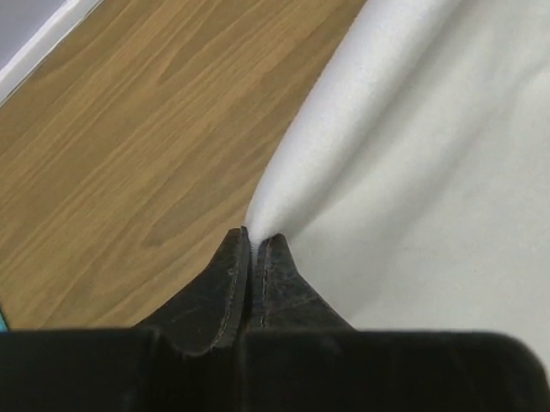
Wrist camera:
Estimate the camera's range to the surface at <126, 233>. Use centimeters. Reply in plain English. About 27.3 cm.
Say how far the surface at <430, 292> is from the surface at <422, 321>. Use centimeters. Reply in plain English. Somewhere around 1.2 cm.
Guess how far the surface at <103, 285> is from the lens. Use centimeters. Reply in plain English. Close to 27.6 cm.
